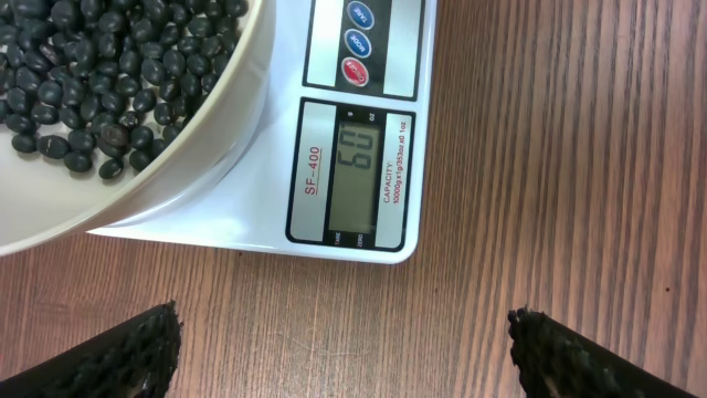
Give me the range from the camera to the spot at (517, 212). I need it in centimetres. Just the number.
18.4
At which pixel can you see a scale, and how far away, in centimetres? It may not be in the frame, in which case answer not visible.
(277, 222), 16.2 centimetres
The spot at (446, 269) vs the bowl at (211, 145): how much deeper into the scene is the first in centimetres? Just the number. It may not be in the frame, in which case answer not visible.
8.2
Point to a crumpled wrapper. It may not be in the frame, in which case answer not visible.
not visible
